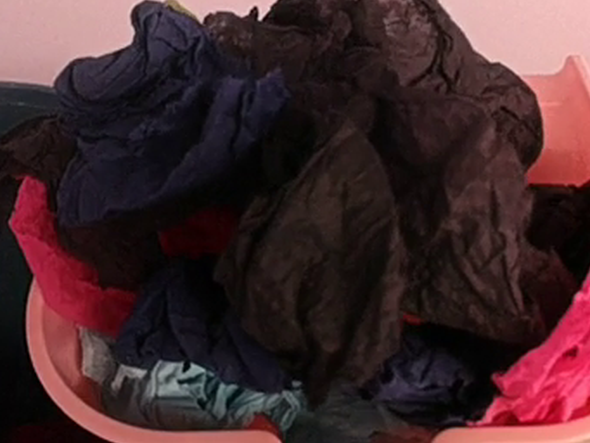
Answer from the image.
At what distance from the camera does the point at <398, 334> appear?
8.4 centimeters
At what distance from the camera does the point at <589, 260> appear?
10.2 centimeters
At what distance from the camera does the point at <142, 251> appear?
11.2 centimeters
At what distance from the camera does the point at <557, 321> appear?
9.3 centimeters
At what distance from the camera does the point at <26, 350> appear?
37.6 centimeters
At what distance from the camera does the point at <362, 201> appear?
8.6 centimeters
